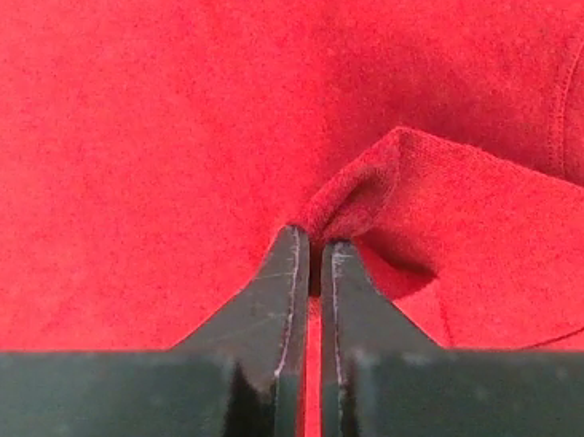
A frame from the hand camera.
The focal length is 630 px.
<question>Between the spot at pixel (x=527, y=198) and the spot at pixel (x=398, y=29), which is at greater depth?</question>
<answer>spot at pixel (x=398, y=29)</answer>
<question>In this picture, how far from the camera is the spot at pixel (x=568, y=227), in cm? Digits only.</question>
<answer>19.2</answer>
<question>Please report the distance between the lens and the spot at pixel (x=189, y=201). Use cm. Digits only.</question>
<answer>26.7</answer>
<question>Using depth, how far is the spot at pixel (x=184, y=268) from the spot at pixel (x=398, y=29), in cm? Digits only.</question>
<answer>13.5</answer>
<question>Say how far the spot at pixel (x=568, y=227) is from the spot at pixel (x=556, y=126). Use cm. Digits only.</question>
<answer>4.4</answer>
